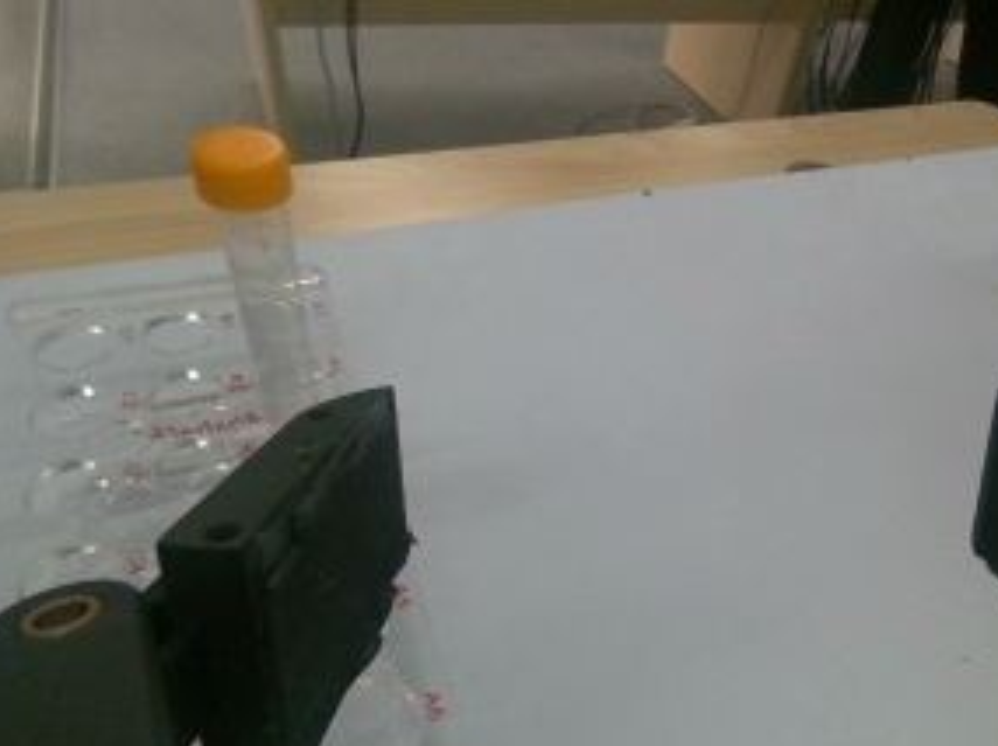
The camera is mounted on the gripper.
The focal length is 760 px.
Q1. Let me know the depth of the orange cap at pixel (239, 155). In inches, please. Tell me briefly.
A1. The orange cap at pixel (239, 155) lies at roughly 6.7 inches from the camera.

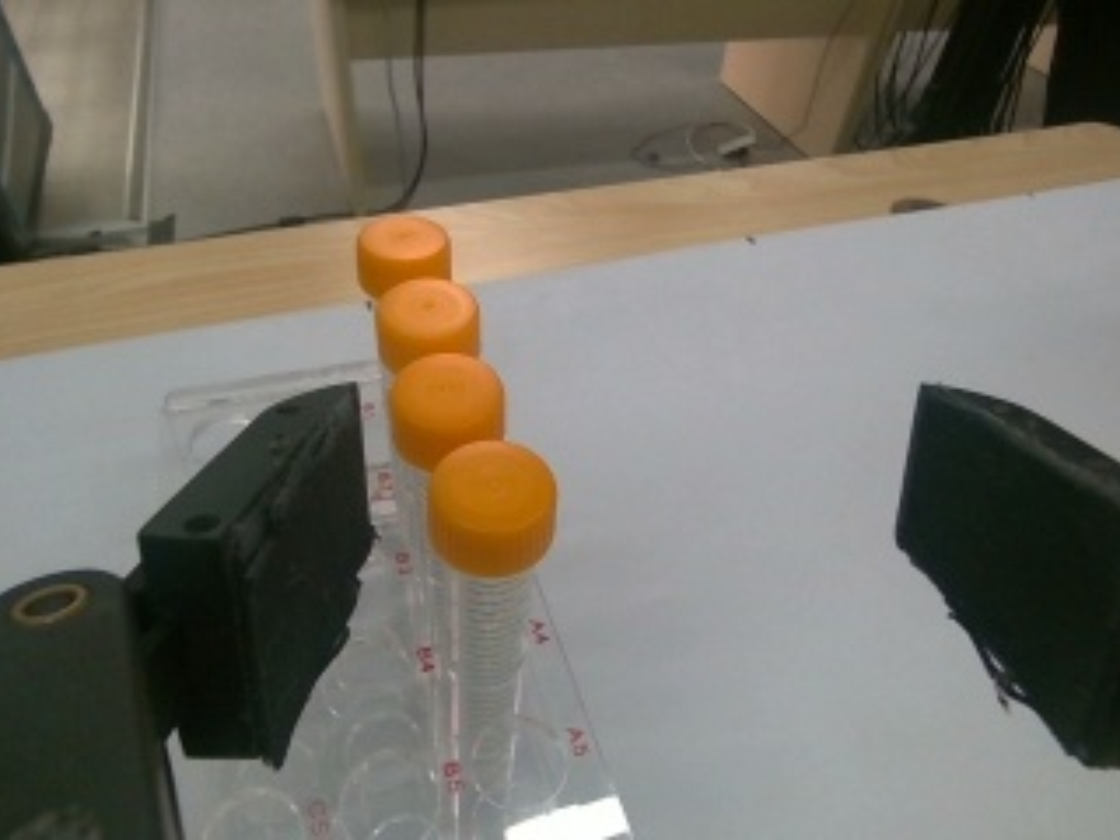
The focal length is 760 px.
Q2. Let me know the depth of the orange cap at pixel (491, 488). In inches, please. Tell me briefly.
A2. The orange cap at pixel (491, 488) lies at roughly 4.7 inches from the camera.

